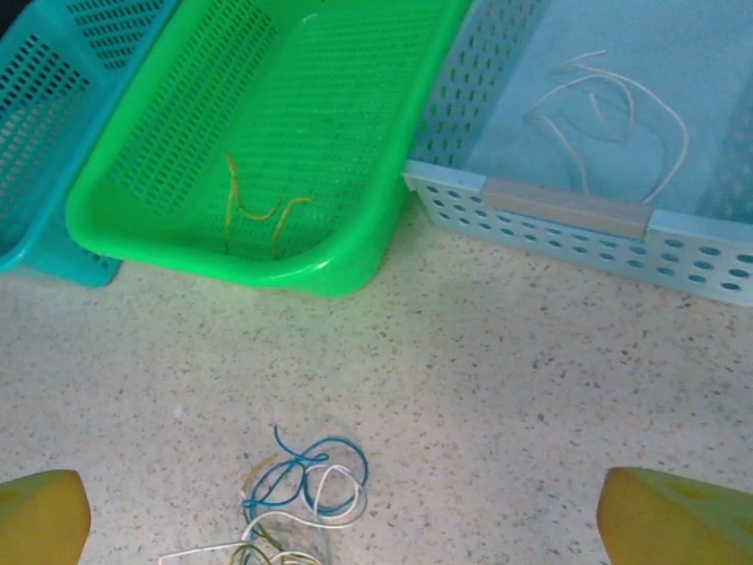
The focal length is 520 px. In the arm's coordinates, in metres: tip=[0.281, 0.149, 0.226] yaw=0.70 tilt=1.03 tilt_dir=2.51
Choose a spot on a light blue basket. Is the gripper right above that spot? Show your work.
Light blue basket: at (562, 208)
Going straight down, the gripper lands at: (494, 563)
Offset right in the picture ≈ 0.066 m
Offset up in the picture ≈ 0.147 m
Picture right, in the arm's axes = (cos(yaw), sin(yaw)) = (cos(0.70), sin(0.70)) = (0.765, 0.644)
Picture up, in the arm's axes = (-sin(yaw), cos(yaw)) = (-0.644, 0.765)
Move = offset right · picture right + offset up · picture up = 0.066 · (0.765, 0.644) + 0.147 · (-0.644, 0.765) = (-0.044, 0.155) m
New position = tip + move = (0.281, 0.149) + (-0.044, 0.155) = (0.237, 0.304) m
Distance to move = √((-0.044)² + 0.155²) = 0.161 m
Lined up (within 0.02 m)? 0.161 ≥ 0.02, so no
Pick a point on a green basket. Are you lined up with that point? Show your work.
Green basket: at (240, 268)
Going straight down, the gripper lands at: (494, 563)
Offset right in the picture ≈ -0.105 m
Offset up in the picture ≈ 0.147 m
Picture right, in the arm's axes = (cos(yaw), sin(yaw)) = (cos(0.70), sin(0.70)) = (0.765, 0.644)
Picture up, in the arm's axes = (-sin(yaw), cos(yaw)) = (-0.644, 0.765)
Move = offset right · picture right + offset up · picture up = -0.105 · (0.765, 0.644) + 0.147 · (-0.644, 0.765) = (-0.175, 0.045) m
New position = tip + move = (0.281, 0.149) + (-0.175, 0.045) = (0.106, 0.194) m
Distance to move = √((-0.175)² + 0.045²) = 0.181 m
Lined up (within 0.02 m)? 0.181 ≥ 0.02, so no
